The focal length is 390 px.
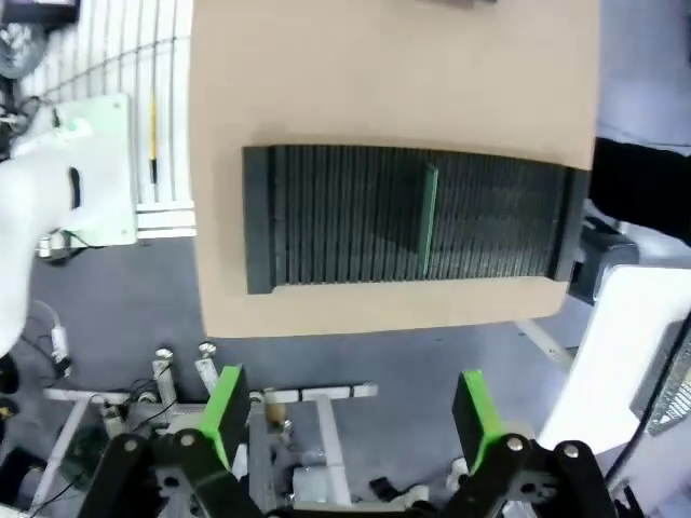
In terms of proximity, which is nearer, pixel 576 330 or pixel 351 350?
pixel 351 350

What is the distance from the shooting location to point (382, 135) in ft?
1.531

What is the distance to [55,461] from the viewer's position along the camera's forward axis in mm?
1085

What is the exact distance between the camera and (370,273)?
0.512 metres

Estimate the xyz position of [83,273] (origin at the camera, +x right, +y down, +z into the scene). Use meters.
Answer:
(-1.063, 0.022, 1.316)

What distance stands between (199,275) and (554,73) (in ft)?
1.923

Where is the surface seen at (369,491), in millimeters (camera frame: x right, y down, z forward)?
(143, 1349, 2064)

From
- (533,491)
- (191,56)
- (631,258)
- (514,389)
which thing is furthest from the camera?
(514,389)

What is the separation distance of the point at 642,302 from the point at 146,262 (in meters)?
1.590

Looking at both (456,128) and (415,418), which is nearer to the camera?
(456,128)

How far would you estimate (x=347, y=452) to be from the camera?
189.9 centimetres

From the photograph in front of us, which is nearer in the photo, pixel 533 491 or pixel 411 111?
pixel 533 491

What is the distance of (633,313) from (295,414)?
149.3cm

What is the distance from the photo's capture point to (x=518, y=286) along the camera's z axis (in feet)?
1.924

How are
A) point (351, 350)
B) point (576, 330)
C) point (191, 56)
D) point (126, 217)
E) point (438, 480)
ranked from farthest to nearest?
point (438, 480) > point (576, 330) > point (351, 350) > point (126, 217) > point (191, 56)

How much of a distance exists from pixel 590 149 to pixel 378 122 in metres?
0.357

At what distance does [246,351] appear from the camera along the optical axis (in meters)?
1.567

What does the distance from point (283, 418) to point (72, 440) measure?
114.2 cm

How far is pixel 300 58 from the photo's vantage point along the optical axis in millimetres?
414

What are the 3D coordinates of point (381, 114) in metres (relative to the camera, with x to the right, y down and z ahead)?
(0.045, -0.191, 0.456)

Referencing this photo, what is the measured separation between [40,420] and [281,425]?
4.479ft

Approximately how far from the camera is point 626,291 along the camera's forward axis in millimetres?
658

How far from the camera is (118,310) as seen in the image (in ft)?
4.591
